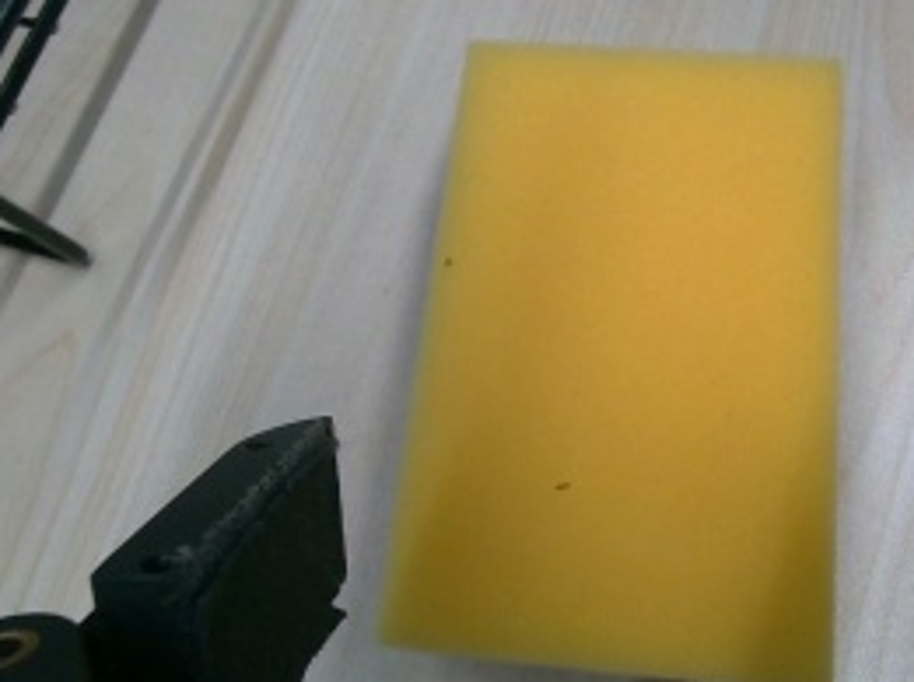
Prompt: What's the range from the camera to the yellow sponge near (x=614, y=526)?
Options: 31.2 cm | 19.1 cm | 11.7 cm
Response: 11.7 cm

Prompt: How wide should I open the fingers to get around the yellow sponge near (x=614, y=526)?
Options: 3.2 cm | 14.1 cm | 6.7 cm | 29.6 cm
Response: 6.7 cm

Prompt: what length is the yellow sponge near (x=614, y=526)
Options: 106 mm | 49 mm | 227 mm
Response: 106 mm

